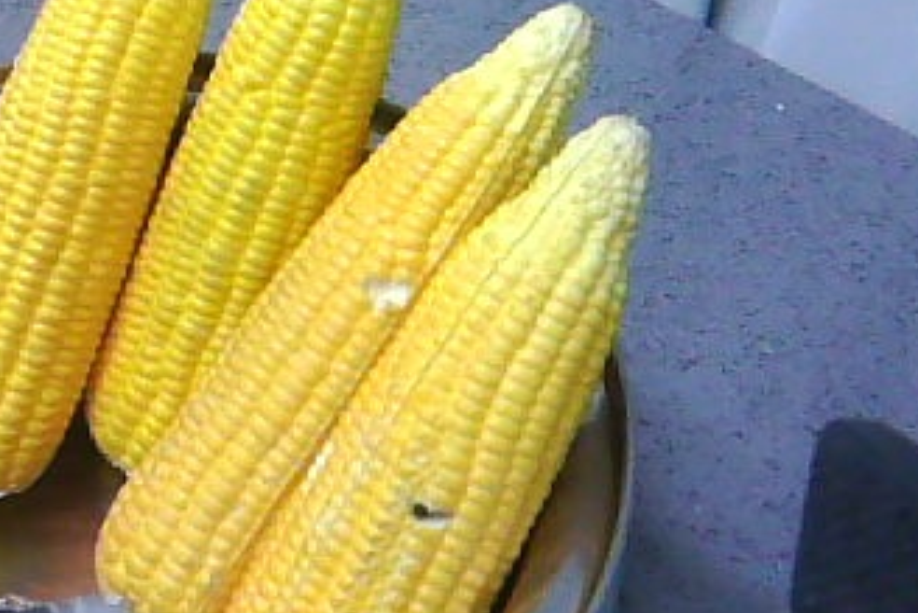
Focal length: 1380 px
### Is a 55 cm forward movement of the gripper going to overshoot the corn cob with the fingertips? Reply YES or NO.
YES

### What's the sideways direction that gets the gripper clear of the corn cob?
Right

